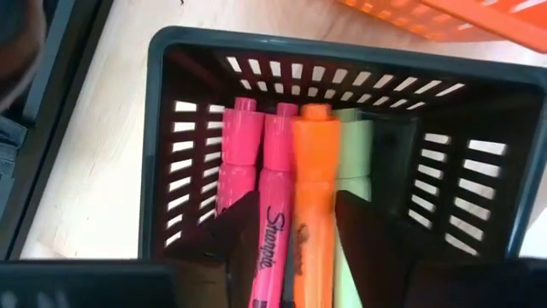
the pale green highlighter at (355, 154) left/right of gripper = Right
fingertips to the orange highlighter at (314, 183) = 14 mm
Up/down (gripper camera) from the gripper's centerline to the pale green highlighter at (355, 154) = Up
